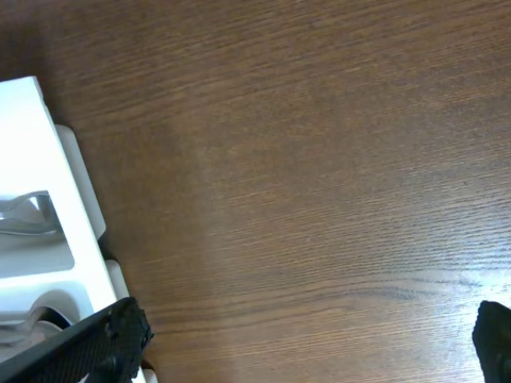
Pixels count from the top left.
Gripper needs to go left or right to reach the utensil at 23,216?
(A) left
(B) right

(A) left

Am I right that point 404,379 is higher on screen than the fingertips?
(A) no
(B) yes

(A) no

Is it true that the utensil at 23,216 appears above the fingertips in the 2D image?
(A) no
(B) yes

(B) yes

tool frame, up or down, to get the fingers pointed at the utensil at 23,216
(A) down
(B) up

(A) down

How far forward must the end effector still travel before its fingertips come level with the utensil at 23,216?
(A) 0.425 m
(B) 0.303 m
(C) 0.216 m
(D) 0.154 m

(D) 0.154 m

